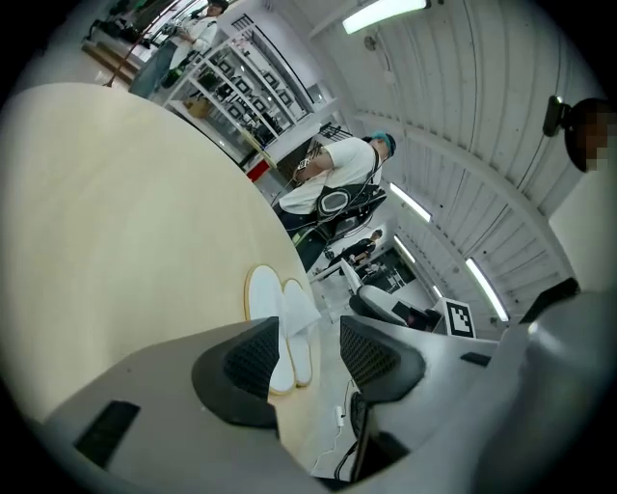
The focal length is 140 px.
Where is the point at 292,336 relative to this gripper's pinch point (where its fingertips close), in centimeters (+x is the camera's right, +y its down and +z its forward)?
(-5.2, 16.5, 20.9)

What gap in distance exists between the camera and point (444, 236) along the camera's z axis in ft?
8.537

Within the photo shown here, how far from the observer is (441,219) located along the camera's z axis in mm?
2493

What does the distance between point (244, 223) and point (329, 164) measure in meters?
0.607

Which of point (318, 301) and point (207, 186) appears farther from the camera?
point (318, 301)

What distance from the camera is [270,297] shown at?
33.7 cm

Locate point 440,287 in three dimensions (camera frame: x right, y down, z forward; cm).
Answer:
(412.1, 129.9, 365.4)

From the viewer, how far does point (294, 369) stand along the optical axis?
0.254 m

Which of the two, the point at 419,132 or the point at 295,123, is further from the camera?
the point at 295,123

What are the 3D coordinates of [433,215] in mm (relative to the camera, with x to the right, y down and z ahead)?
(2783, -698, 2701)

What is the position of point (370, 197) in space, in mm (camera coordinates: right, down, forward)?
(378, -310, 856)

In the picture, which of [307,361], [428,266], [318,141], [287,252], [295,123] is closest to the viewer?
[307,361]

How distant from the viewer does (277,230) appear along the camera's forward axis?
61.4 centimetres

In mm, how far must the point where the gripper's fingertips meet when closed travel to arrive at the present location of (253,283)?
250

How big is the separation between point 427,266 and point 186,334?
5701 mm

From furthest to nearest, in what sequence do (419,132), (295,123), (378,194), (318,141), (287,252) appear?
(318,141)
(295,123)
(419,132)
(378,194)
(287,252)

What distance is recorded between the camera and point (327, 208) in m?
0.848

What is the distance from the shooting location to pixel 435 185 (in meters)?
2.139

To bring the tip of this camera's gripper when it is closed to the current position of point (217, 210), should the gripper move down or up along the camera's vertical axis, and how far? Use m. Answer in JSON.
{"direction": "up", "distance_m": 0.147}

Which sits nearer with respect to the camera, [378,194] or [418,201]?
[378,194]

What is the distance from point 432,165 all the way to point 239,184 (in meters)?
2.993

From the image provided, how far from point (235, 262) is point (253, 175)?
9.704 ft

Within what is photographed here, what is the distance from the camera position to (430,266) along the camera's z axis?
403.6 cm

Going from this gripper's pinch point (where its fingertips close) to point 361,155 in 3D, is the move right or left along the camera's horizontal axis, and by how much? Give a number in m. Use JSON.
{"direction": "right", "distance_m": 0.295}

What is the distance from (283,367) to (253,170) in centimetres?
314.9

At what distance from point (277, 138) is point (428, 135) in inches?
103.91

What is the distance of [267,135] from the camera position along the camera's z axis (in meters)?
2.578
